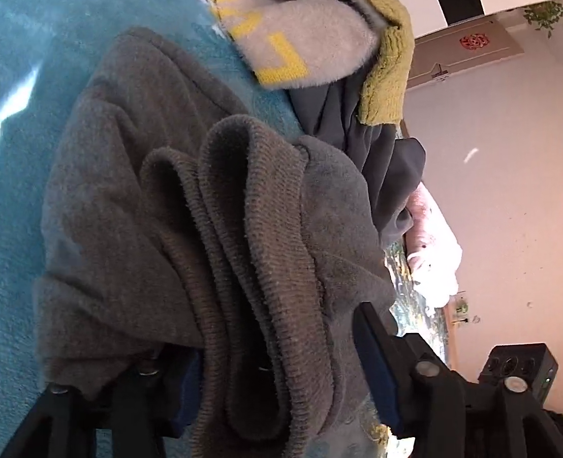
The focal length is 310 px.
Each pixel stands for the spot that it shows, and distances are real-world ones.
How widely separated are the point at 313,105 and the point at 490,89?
9.949 feet

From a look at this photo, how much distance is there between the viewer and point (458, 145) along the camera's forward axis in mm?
2346

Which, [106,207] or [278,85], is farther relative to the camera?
[278,85]

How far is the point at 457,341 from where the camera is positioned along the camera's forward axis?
72.63 inches

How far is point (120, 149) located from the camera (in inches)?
4.12

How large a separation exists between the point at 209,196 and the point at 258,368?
64 millimetres

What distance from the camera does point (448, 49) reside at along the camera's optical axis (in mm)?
2684

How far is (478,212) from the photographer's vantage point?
2065 mm

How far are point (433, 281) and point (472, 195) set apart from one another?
1.932 meters

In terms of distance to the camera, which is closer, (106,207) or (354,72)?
(106,207)

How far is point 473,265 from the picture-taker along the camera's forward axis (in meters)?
1.960

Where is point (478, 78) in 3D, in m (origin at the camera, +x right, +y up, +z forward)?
(1.974, 1.509, 2.398)

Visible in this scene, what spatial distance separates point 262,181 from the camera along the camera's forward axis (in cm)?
9.8

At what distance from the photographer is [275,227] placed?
0.324 ft

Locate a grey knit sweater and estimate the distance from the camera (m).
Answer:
(138, 192), 0.105 m

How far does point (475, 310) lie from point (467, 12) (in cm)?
204.2

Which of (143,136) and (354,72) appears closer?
(143,136)

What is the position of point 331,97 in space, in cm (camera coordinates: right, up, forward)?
(5.7, 15.1, 33.3)
